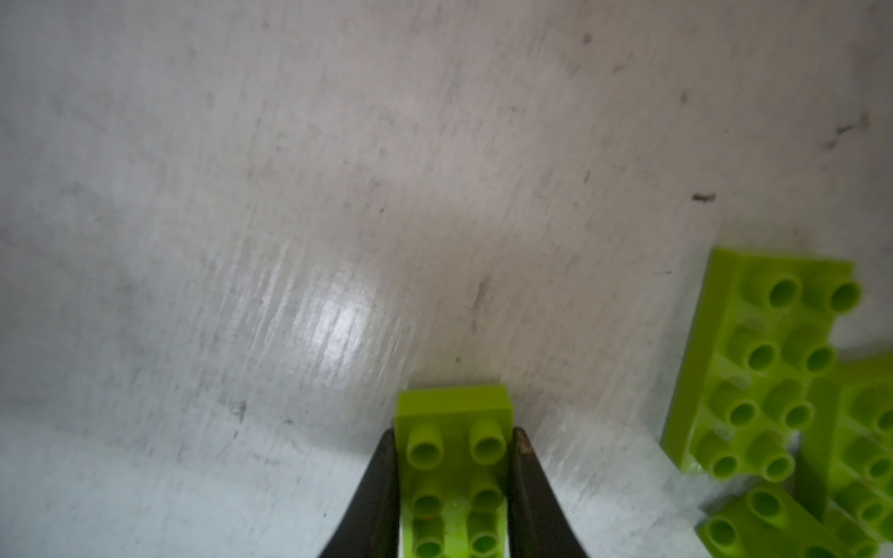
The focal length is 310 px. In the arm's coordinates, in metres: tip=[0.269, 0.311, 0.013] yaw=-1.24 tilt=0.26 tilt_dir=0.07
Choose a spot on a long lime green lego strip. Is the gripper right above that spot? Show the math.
Long lime green lego strip: at (454, 411)
Going straight down, the gripper lands at: (456, 451)
Offset right in the picture ≈ -0.001 m
Offset up in the picture ≈ 0.017 m
Picture right, in the arm's axes = (cos(yaw), sin(yaw)) = (cos(-1.24), sin(-1.24)) = (0.325, -0.946)
Picture up, in the arm's axes = (-sin(yaw), cos(yaw)) = (0.946, 0.325)
Move = offset right × picture right + offset up × picture up = -0.001 × (0.325, -0.946) + 0.017 × (0.946, 0.325) = (0.016, 0.006) m
New position = tip + move = (0.269, 0.311) + (0.016, 0.006) = (0.285, 0.317) m
Distance to move = √(0.016² + 0.006²) = 0.017 m
Lined up (within 0.02 m)? 0.017 < 0.02, so yes
